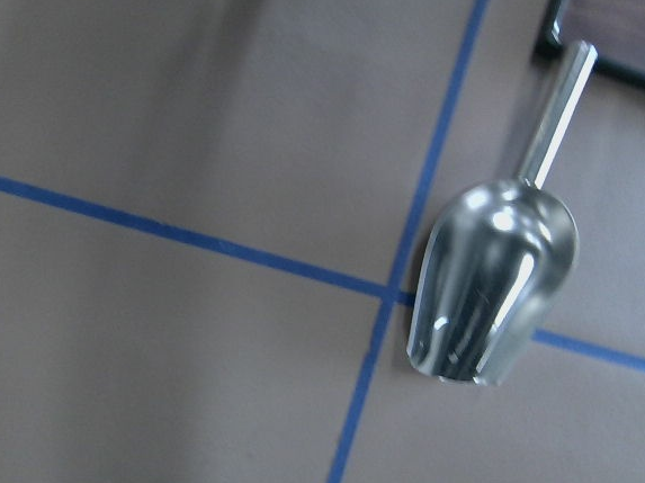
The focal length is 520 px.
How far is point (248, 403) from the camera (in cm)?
37.4
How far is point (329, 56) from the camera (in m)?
0.377
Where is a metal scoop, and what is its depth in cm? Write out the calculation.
Pixel: (493, 279)
Opposite edges: (473, 188), (578, 253)
Span in pixels = sqrt((578 - 473)^2 + (253 - 188)^2) = 123 px
Actual span ≈ 8.6 cm
Distance = focal length * actual span / span in pixels = 520 * 8.6 / 123 = 36.4 cm
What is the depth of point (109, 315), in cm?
36.5
